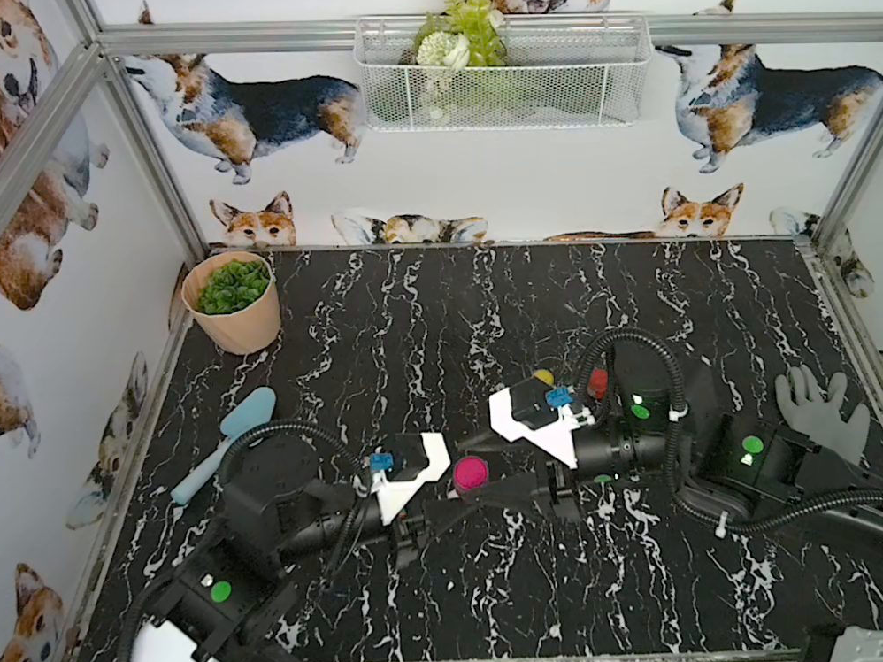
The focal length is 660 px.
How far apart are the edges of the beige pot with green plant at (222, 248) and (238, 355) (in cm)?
17.6
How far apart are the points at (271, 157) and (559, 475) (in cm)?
82.8
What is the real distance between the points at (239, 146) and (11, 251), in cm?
42.2
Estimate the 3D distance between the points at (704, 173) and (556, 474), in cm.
80.4
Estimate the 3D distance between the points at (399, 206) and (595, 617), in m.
0.753
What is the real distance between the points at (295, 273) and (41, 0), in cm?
54.1
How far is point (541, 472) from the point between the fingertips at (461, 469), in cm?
8.9
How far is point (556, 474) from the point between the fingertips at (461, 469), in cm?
9.7
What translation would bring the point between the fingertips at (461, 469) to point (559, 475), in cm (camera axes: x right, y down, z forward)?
8.4, -0.8, -5.4
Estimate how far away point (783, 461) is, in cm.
51.0
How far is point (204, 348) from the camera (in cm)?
109.4
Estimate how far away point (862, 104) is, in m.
1.073
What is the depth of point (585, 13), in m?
0.951
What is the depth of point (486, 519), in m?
0.904
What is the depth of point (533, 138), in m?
1.124
